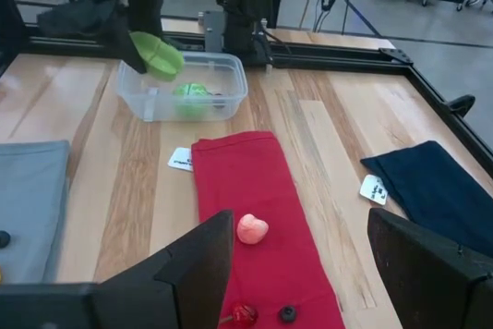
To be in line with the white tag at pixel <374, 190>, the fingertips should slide 12 centimetres to the right.
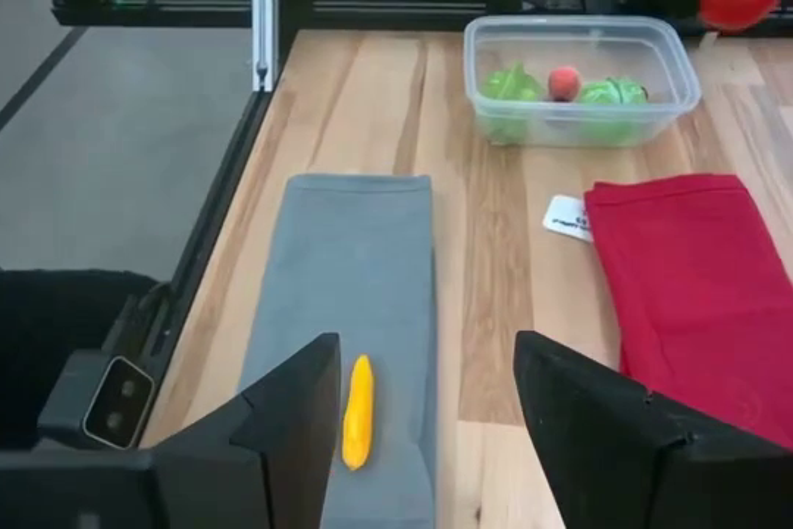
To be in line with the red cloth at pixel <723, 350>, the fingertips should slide 19 centimetres to the right.
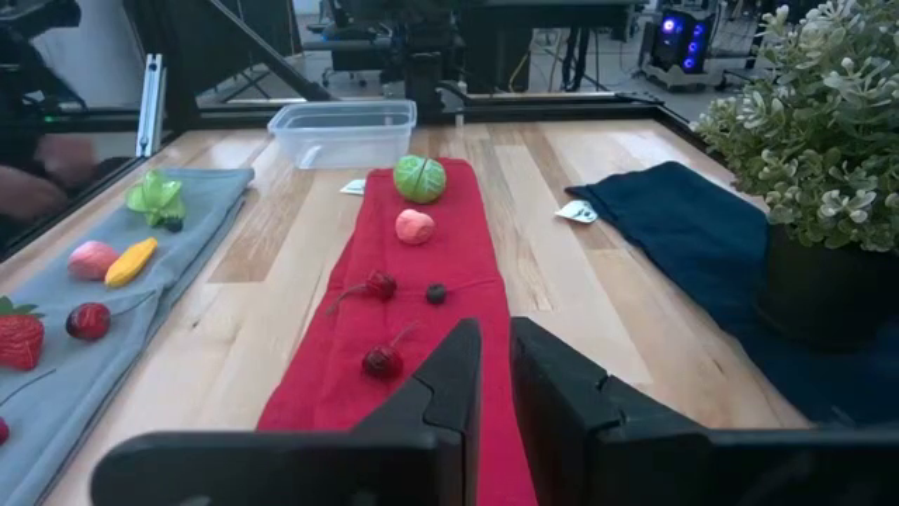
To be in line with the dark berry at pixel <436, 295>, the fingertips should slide 2 centimetres to the left.
